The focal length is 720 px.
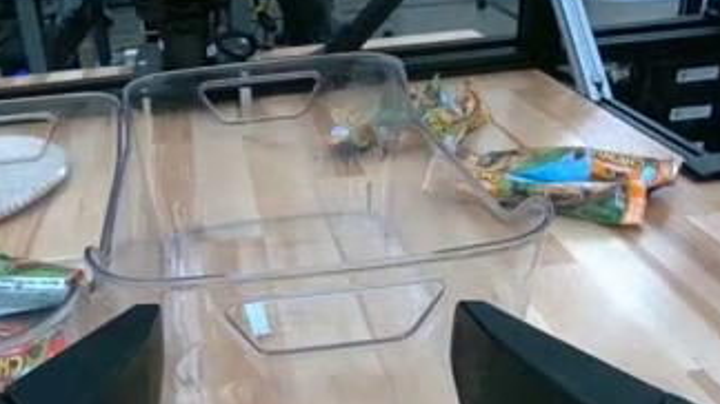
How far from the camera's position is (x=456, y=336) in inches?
4.28

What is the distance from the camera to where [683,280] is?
0.43 meters

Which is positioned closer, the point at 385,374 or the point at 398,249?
the point at 385,374

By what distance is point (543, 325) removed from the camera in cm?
38.9

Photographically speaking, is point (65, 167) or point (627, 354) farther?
point (65, 167)

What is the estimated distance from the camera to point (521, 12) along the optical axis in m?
0.79

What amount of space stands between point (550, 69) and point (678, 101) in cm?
16.0

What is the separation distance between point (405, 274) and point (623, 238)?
10.75 inches

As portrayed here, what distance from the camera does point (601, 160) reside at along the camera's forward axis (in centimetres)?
53.1

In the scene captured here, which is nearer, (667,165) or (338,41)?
(667,165)

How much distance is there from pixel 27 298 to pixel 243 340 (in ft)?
0.61

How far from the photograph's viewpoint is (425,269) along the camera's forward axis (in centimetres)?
24.3

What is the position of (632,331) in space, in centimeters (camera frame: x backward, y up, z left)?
(-38.5, -6.6, -13.4)

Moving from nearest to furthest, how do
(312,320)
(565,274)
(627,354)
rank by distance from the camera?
(312,320), (627,354), (565,274)

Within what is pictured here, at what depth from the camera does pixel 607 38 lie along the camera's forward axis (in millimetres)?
821

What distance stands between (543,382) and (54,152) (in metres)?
0.60

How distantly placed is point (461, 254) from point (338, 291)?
0.139 feet

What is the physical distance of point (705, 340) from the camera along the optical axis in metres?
0.38

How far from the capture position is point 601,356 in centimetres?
36.8

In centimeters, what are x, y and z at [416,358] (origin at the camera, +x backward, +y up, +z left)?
(-26.6, -5.7, -1.9)

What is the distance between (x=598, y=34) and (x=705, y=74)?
0.12 meters

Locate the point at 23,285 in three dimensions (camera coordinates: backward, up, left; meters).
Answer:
(-0.372, -0.046, 0.185)

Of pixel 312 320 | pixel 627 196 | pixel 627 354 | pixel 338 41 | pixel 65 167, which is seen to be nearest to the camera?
pixel 312 320
